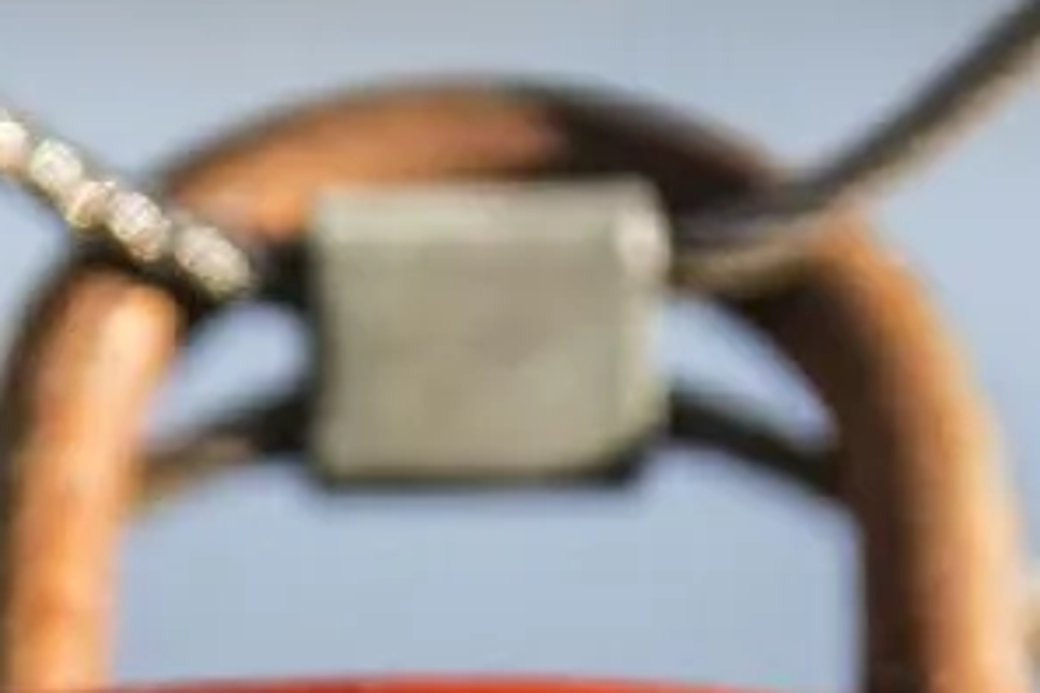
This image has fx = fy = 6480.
> Teleop here, how wide is the metal clamp @ (x=488, y=330) so I can set the jaws in cm? Leave out the unit.
1.2
> What distance separates the metal clamp @ (x=488, y=330) from the camera in cm? Leave out the unit.
20.9
